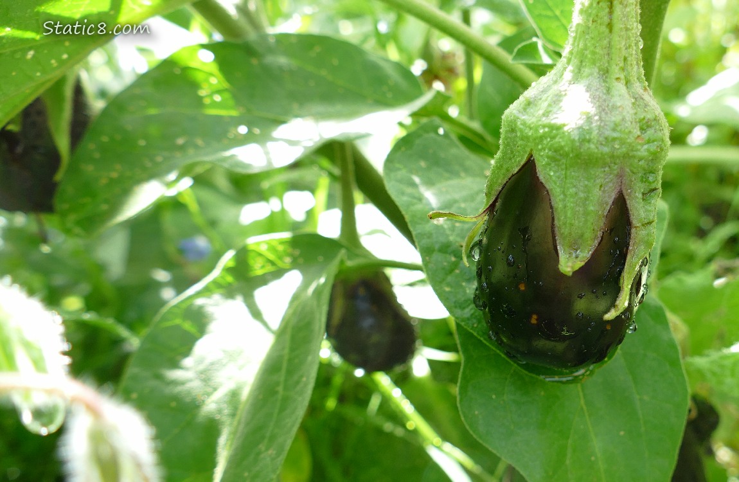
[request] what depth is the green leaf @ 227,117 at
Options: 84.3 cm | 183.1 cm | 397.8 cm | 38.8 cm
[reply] 38.8 cm
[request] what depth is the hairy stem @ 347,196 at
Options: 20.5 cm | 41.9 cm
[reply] 41.9 cm
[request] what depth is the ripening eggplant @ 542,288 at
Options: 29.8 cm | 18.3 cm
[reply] 29.8 cm
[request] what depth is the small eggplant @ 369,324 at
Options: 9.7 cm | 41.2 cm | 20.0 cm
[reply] 41.2 cm
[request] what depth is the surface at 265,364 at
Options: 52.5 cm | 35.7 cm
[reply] 35.7 cm
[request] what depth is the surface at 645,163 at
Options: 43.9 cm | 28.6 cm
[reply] 28.6 cm
